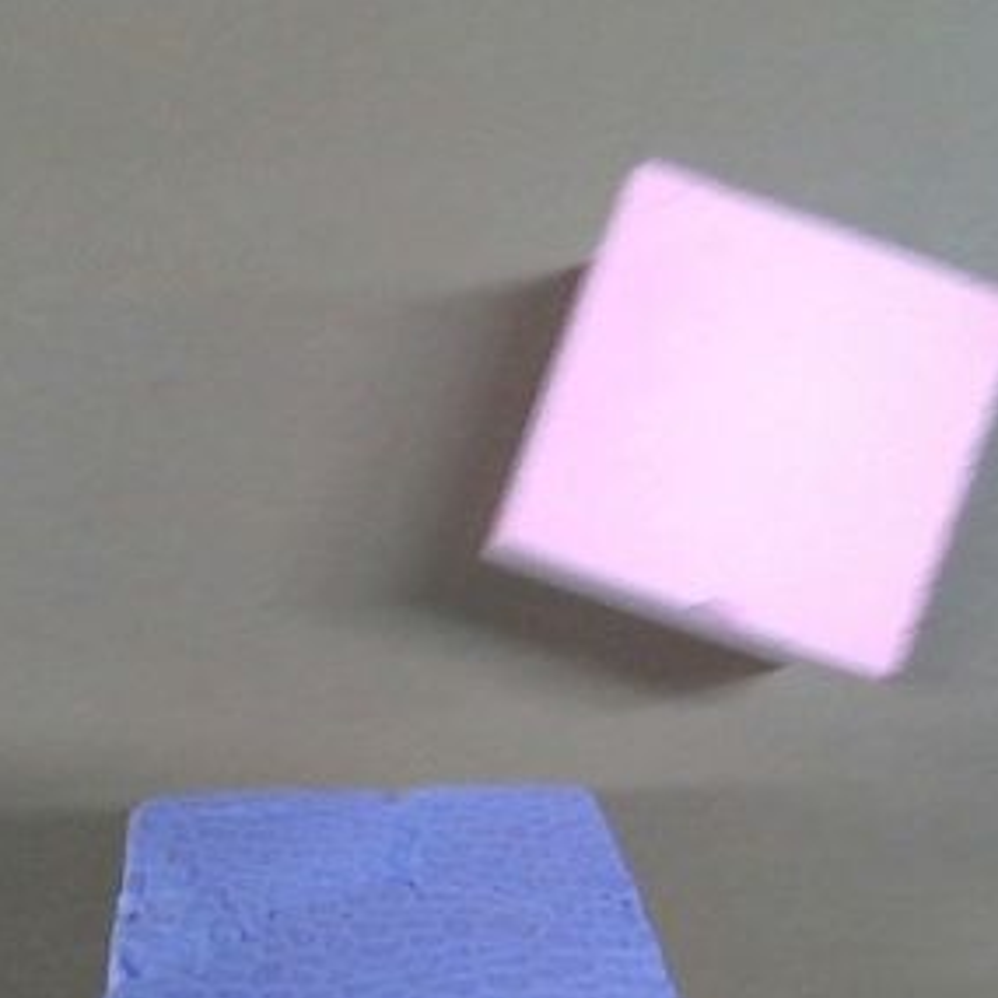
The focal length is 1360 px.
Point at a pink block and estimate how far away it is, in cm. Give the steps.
Position in the image: (772, 386)
Opposite edges: (558, 354), (960, 500)
Apparent size = √((960 − 558)² + (500 − 354)²) = 428 px
Real size ≈ 6.3 cm
Depth = focal length × real size / apparent size = 1360 × 6.3 / 428 = 20.0 cm
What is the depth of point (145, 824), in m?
0.17
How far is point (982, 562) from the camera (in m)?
0.26
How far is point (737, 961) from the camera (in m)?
0.26
